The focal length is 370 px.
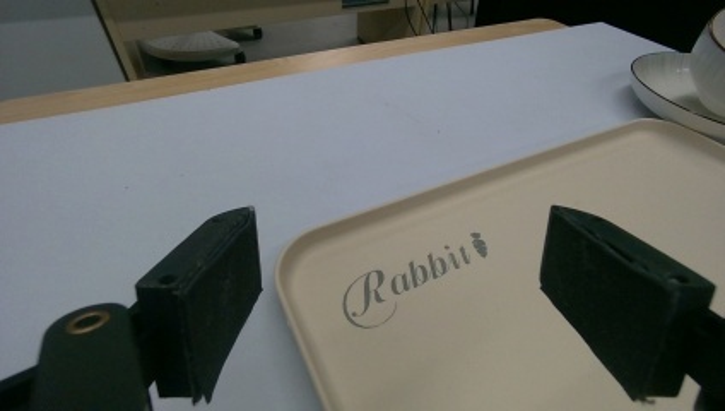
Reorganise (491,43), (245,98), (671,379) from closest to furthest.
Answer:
(671,379), (245,98), (491,43)

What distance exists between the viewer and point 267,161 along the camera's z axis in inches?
11.53

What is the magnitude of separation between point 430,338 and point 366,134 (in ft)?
0.623

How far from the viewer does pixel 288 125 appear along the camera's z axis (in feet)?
1.089

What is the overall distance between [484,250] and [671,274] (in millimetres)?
169

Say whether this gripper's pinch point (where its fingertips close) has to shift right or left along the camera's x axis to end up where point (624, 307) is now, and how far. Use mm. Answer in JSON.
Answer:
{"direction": "right", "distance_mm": 43}

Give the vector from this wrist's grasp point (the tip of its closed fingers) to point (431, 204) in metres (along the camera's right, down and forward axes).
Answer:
(0.039, -0.008, 0.146)

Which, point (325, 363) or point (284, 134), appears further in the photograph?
point (284, 134)

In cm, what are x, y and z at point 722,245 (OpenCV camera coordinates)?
(23.7, 2.6, 24.3)

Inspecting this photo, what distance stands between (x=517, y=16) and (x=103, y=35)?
124.7 cm

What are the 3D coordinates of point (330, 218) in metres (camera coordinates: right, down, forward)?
(-0.021, 0.008, 0.251)

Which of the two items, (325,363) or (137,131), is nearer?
(325,363)

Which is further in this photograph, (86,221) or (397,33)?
(397,33)

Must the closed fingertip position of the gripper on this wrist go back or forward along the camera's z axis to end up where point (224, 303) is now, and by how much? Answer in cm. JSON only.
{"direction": "back", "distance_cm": 3.6}

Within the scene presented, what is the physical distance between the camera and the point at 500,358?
18.3 cm

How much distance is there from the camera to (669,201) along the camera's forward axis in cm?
27.3

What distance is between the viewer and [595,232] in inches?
3.27

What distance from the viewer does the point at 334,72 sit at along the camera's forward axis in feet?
1.357

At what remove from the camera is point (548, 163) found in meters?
0.299

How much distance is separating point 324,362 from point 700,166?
1.120 feet

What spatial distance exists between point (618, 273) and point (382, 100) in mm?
322

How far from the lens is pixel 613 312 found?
77mm

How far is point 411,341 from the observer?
0.619ft

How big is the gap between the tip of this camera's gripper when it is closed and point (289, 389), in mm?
105

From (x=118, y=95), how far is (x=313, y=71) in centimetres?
21.0

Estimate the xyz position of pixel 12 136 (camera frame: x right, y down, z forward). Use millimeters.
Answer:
(-290, -58, 306)

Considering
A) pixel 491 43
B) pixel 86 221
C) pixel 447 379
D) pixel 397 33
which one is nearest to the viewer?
pixel 447 379
